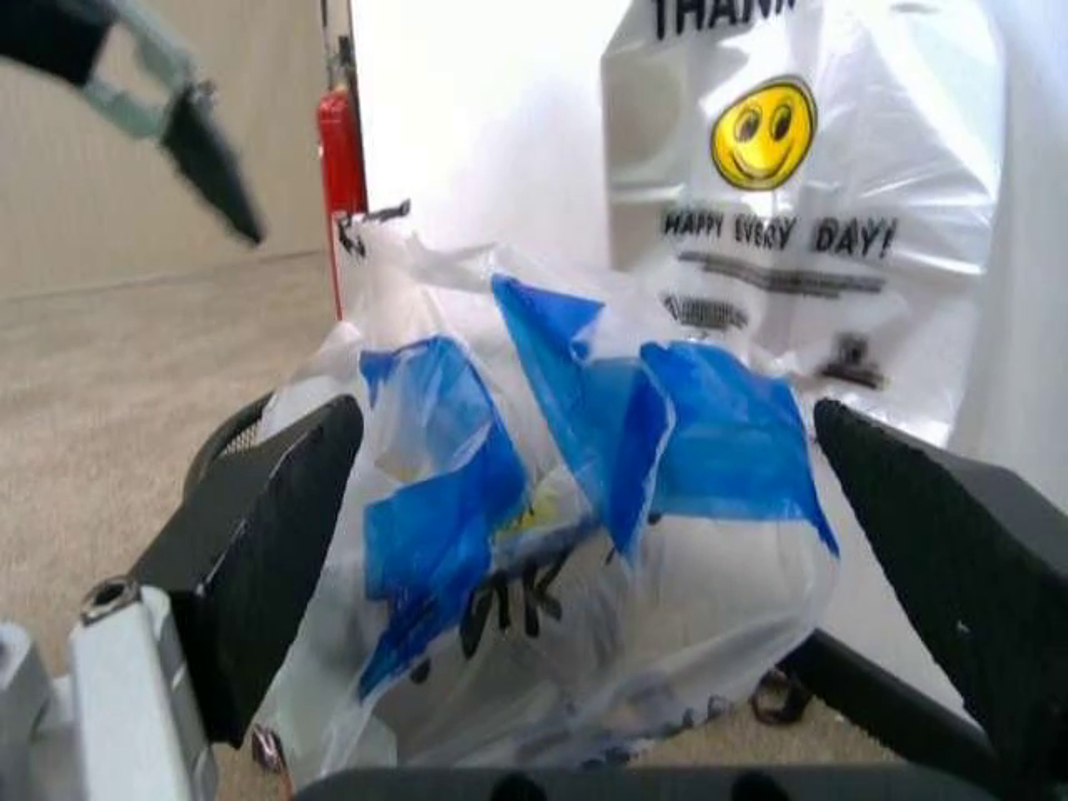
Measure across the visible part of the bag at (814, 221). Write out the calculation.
Actual span ≈ 30.3 cm
Endpoints: (611, 221), (993, 221)
Apparent span = 993 − 611 = 382 px
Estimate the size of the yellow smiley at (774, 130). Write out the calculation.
Actual span ≈ 8.9 cm
Endpoints: (719, 172), (813, 102)
Apparent span = √((813 − 719)² + (172 − 102)²) = 117 px
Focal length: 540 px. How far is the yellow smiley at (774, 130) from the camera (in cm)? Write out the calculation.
Depth = focal length × actual span ÷ apparent span = 540 × 8.9 ÷ 117 = 41.1 cm
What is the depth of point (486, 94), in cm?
70.9
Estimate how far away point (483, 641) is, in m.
0.203
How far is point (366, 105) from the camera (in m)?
0.975
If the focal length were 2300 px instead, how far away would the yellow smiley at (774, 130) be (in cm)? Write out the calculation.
Depth = focal length × actual span ÷ apparent span = 2300 × 8.9 ÷ 117 = 175.0 cm
